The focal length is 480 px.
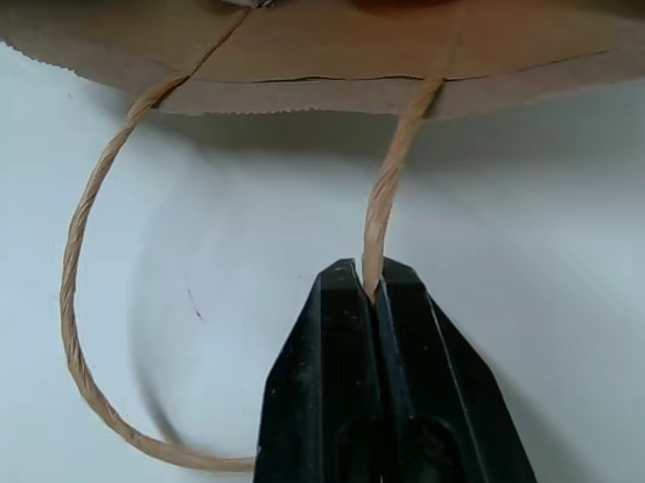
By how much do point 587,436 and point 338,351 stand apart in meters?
0.079

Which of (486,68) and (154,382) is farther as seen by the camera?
(154,382)

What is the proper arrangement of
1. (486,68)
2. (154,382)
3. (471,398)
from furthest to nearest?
(154,382) > (486,68) > (471,398)

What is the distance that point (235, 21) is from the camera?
0.488ft

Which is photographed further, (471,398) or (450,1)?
(450,1)

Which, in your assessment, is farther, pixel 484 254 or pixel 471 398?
pixel 484 254

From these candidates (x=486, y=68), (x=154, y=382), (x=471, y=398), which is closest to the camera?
(x=471, y=398)

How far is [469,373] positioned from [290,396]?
0.95 inches

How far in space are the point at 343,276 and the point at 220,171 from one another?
0.314 ft

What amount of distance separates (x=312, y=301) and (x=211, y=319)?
0.241 ft

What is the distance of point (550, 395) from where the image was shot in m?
0.116

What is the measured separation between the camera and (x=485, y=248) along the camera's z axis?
0.135m

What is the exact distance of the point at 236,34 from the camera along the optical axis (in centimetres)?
14.1

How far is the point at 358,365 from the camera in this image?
0.215ft

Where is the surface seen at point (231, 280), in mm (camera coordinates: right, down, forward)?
(-28, 12, 146)

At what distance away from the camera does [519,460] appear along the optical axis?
0.058 m

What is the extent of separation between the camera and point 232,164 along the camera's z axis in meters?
0.165

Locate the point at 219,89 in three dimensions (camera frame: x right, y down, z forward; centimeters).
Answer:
(-2.7, -4.0, 12.3)

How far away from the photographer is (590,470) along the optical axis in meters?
0.109

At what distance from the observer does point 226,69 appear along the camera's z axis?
0.129 meters

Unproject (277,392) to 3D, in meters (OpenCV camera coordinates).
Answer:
(-0.006, 0.020, 0.065)

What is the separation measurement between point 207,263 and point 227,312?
0.018m
